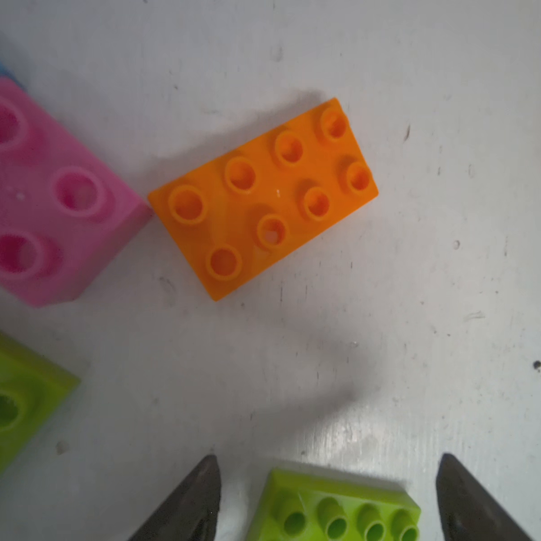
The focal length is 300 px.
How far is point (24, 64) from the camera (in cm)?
7.5
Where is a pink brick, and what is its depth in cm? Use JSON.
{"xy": [0, 186], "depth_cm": 6.2}
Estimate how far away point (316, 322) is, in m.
0.107
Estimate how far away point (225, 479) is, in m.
0.100
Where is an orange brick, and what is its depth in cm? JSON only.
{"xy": [268, 196], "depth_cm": 8.8}
